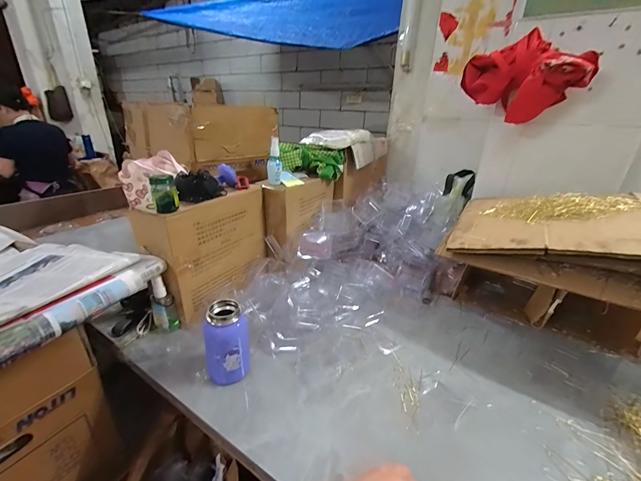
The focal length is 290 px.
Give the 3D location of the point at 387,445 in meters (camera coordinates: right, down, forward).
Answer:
(0.101, 0.312, 0.443)

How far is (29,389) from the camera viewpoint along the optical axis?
481mm

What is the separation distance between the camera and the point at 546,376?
581 mm

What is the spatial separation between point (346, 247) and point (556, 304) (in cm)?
53.7

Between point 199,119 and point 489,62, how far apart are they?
81.2cm

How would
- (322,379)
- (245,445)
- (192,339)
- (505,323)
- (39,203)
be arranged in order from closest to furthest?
(245,445)
(322,379)
(192,339)
(505,323)
(39,203)

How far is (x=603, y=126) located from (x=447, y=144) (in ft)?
1.464

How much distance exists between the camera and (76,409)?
21.91 inches

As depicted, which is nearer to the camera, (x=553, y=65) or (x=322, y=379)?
(x=322, y=379)

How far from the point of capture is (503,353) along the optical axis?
630 mm

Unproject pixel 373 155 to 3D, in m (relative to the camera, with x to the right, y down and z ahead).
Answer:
(0.197, -0.318, 1.086)

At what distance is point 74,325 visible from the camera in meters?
0.452

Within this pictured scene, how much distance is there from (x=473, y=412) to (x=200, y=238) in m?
0.614

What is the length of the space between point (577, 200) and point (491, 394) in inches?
19.19

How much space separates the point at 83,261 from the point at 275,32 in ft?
7.338

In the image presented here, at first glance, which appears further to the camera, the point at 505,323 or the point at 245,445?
the point at 505,323

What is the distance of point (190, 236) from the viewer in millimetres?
612

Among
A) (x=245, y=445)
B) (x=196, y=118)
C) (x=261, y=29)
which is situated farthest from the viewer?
(x=261, y=29)

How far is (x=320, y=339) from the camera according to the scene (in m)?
0.632

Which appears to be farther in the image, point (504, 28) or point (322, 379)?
point (504, 28)

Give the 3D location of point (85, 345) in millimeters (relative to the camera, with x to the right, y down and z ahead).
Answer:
(-448, 201, 556)

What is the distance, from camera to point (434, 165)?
1168mm

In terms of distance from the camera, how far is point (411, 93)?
3.636 ft
